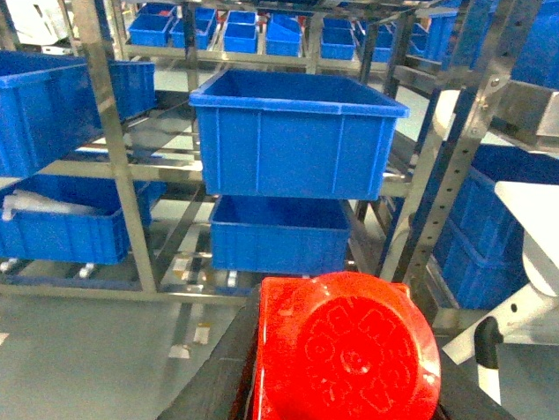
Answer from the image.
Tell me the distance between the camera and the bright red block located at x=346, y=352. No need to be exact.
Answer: About 6 cm
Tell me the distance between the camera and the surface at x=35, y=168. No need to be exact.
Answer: About 68 cm
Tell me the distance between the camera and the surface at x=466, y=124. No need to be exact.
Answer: About 75 cm
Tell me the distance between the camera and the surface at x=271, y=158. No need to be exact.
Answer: About 61 cm
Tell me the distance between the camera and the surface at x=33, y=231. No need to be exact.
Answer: About 106 cm
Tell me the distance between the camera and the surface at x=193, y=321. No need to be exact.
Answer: About 128 cm
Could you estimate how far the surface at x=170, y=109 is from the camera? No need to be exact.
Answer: About 111 cm
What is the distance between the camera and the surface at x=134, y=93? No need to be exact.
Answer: About 122 cm
